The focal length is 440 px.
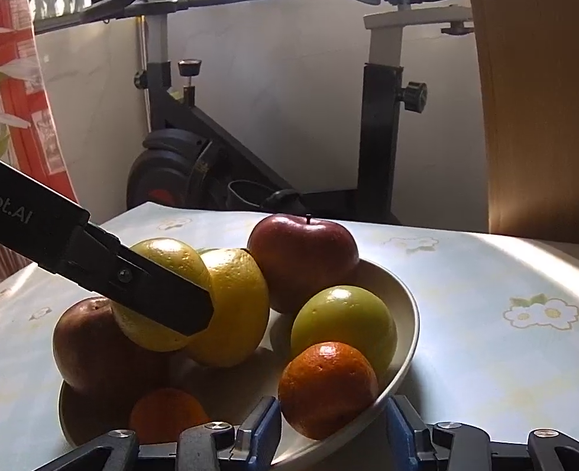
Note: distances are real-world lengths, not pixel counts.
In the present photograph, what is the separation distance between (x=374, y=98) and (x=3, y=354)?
0.650m

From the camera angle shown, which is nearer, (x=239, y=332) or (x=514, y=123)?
(x=239, y=332)

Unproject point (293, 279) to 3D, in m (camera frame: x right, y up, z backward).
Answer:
(0.002, -0.024, -0.244)

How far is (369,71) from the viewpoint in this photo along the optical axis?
0.706m

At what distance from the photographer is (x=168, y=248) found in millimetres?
180

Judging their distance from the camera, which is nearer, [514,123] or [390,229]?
[514,123]

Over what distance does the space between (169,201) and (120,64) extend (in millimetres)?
583

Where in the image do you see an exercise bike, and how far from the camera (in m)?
(221, 141), 0.980 m

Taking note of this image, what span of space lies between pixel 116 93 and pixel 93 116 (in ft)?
0.388

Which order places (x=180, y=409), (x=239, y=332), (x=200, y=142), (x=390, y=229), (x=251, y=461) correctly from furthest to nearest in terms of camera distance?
(x=200, y=142), (x=390, y=229), (x=239, y=332), (x=180, y=409), (x=251, y=461)

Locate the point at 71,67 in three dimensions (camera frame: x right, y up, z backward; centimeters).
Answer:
(-68.2, 54.3, -120.2)

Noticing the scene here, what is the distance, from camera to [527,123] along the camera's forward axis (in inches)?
12.51

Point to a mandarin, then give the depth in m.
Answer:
(328,389), 0.135 m

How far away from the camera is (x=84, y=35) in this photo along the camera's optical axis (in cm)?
122.2

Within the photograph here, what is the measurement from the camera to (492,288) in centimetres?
26.0

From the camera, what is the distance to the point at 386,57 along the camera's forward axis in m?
0.690

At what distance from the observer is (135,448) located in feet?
0.274

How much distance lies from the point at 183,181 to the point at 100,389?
0.922 m

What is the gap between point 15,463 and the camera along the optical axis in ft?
0.645
